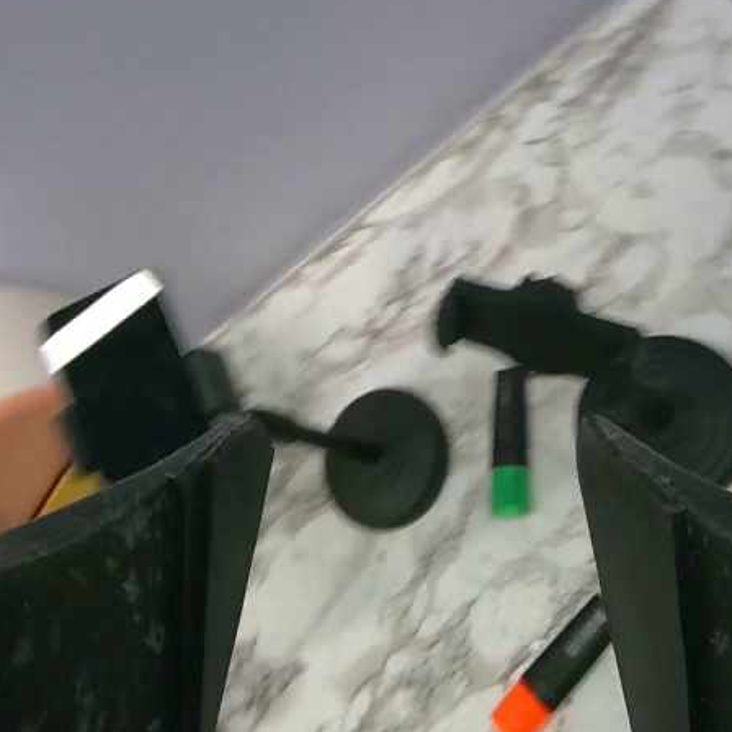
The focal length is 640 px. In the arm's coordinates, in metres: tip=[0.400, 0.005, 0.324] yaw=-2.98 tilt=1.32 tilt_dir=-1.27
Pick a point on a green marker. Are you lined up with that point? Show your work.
Green marker: pixel (510, 474)
Where the gripper would land, going straight down: (681, 552)
Error right in the image ≈ -0.100 m
Error up in the image ≈ 0.057 m
Image right, in the arm's axes = (cos(yaw), sin(yaw)) = (cos(-2.98), sin(-2.98)) = (-0.987, -0.161)
Image up, in the arm's axes = (-sin(yaw), cos(yaw)) = (0.161, -0.987)
Move = error right × image right + error up × image up = -0.100 × (-0.987, -0.161) + 0.057 × (0.161, -0.987) = (0.108, -0.040) m
New position = tip + move = (0.400, 0.005) + (0.108, -0.040) = (0.508, -0.035) m
Distance to move = √(0.108² + (-0.040)²) = 0.115 m
Lined up (within 0.02 m)? 0.115 ≥ 0.02, so no
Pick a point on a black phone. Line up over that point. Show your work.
Black phone: pixel (110, 345)
Where the gripper would land, going straight down: (681, 552)
Error right in the image ≈ -0.204 m
Error up in the image ≈ 0.087 m
Image right, in the arm's axes = (cos(yaw), sin(yaw)) = (cos(-2.98), sin(-2.98)) = (-0.987, -0.161)
Image up, in the arm's axes = (-sin(yaw), cos(yaw)) = (0.161, -0.987)
Move = error right × image right + error up × image up = -0.204 × (-0.987, -0.161) + 0.087 × (0.161, -0.987) = (0.215, -0.053) m
New position = tip + move = (0.400, 0.005) + (0.215, -0.053) = (0.615, -0.048) m
Distance to move = √(0.215² + (-0.053)²) = 0.221 m
Lined up before the move (within 0.02 m)? 0.221 ≥ 0.02, so no
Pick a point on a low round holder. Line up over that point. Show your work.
Low round holder: pixel (386, 490)
Where the gripper would land, going straight down: (681, 552)
Error right in the image ≈ -0.202 m
Error up in the image ≈ 0.056 m
Image right, in the arm's axes = (cos(yaw), sin(yaw)) = (cos(-2.98), sin(-2.98)) = (-0.987, -0.161)
Image up, in the arm's axes = (-sin(yaw), cos(yaw)) = (0.161, -0.987)
Move = error right × image right + error up × image up = -0.202 × (-0.987, -0.161) + 0.056 × (0.161, -0.987) = (0.208, -0.023) m
New position = tip + move = (0.400, 0.005) + (0.208, -0.023) = (0.608, -0.018) m
Distance to move = √(0.208² + (-0.023)²) = 0.209 m
Lined up before the move (within 0.02 m)? 0.209 ≥ 0.02, so no
